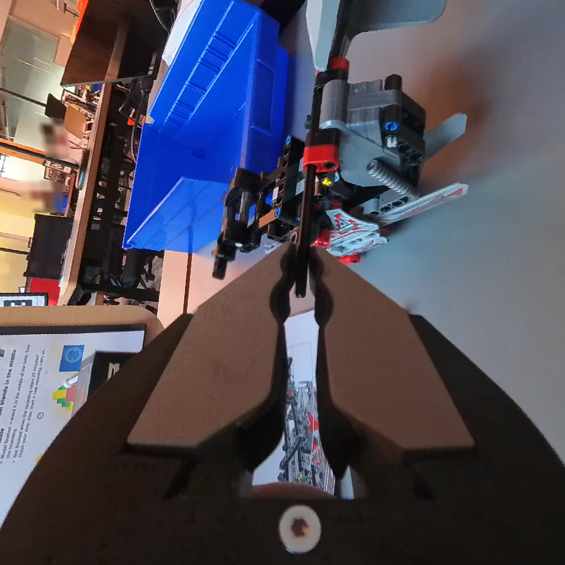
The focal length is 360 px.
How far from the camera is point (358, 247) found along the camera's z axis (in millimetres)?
224

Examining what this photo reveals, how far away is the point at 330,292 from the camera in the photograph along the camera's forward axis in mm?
102

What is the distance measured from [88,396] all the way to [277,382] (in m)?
0.275

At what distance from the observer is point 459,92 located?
0.683 feet

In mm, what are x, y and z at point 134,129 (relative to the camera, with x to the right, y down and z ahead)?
(-793, -845, 1999)

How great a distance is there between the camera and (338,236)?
0.694ft

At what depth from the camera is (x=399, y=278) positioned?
22.4 centimetres

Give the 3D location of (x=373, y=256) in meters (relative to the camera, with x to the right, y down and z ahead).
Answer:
(0.066, -0.019, 0.246)

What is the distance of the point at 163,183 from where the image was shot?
23.01 inches

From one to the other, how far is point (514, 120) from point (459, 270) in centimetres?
8.2

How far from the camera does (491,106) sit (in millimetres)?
189

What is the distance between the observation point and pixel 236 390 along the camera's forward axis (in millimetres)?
75

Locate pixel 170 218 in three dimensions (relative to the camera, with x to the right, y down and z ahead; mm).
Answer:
(-129, -76, 428)

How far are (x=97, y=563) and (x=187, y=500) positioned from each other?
1.2 centimetres

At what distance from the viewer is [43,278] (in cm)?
245.0
